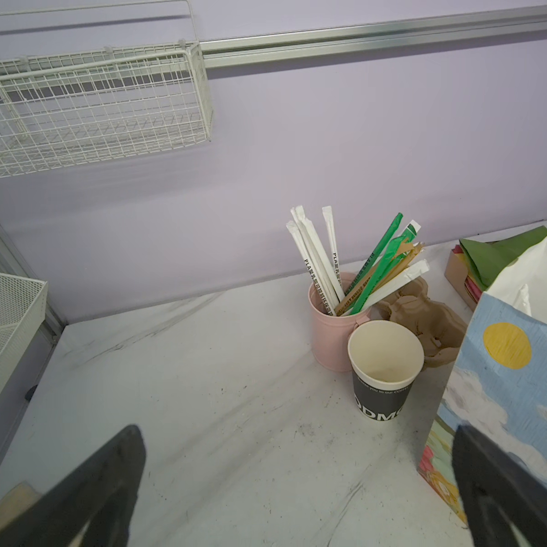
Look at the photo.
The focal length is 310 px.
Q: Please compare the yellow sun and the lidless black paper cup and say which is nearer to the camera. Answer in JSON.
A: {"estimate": "yellow sun"}
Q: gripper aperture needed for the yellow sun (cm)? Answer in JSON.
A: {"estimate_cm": 2.7}
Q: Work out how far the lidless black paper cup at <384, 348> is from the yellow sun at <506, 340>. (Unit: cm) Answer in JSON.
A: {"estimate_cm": 22.2}
